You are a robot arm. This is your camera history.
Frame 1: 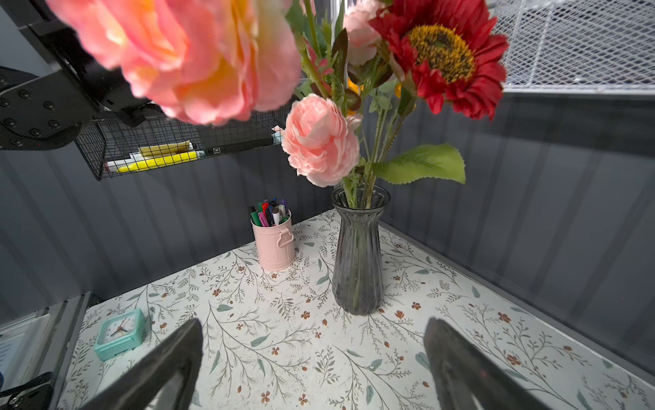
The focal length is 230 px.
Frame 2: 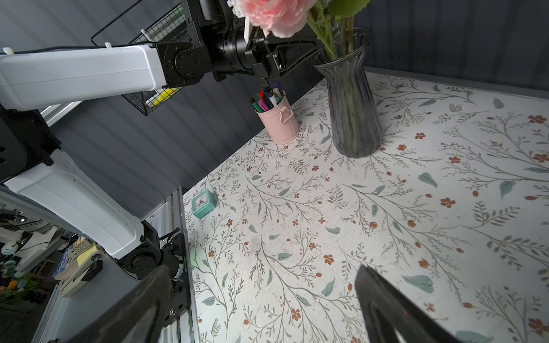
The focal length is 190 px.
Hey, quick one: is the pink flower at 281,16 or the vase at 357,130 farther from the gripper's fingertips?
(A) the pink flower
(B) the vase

(B)

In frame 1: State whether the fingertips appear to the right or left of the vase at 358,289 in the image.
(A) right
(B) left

(B)

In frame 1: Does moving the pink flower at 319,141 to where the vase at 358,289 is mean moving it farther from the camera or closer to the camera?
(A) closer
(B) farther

(B)

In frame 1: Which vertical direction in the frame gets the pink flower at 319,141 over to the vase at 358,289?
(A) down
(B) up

(A)

